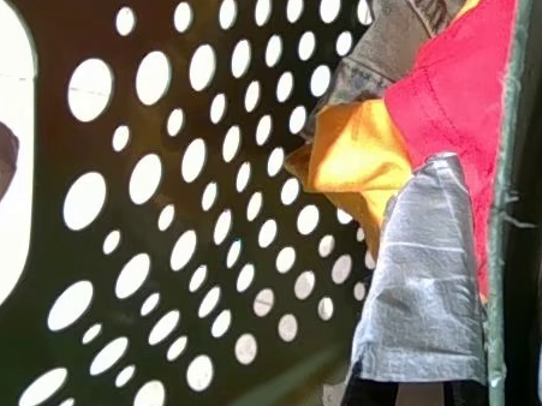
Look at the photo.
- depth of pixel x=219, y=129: 0.244 m
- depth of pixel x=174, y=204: 0.240 m
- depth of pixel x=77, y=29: 0.218 m
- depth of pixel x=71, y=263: 0.233 m
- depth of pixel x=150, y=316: 0.249 m
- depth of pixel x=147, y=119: 0.231 m
